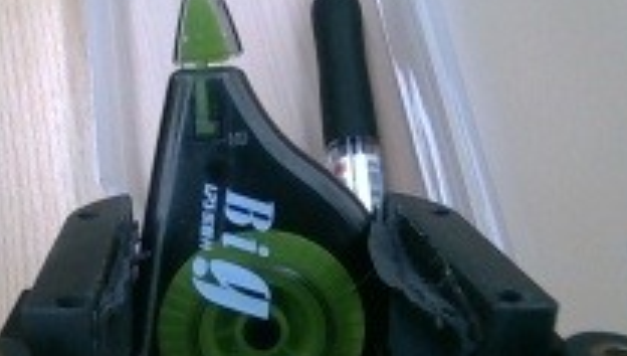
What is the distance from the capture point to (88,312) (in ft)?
0.213

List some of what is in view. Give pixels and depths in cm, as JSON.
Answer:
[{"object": "tape roller", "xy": [236, 276], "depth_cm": 8.7}, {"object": "pen", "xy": [345, 64], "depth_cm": 14.9}]

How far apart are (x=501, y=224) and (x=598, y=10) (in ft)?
0.197

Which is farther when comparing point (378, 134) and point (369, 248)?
point (378, 134)

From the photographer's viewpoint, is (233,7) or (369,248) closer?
(369,248)

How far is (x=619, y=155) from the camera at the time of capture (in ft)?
0.515

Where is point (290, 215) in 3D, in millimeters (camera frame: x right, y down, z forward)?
(-3, 5, 91)

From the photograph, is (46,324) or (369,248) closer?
(46,324)

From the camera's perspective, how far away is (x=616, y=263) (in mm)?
148

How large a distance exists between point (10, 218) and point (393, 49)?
0.100 metres

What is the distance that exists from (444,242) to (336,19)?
0.272 feet

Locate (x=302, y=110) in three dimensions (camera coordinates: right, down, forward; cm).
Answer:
(-0.3, -1.6, 15.8)

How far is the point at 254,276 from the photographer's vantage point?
0.287 ft

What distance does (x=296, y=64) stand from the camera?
16.2 centimetres

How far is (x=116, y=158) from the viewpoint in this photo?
0.152 metres

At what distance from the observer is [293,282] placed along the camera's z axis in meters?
0.088

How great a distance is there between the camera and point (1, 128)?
6.04 inches

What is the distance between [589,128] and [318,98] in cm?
6.0
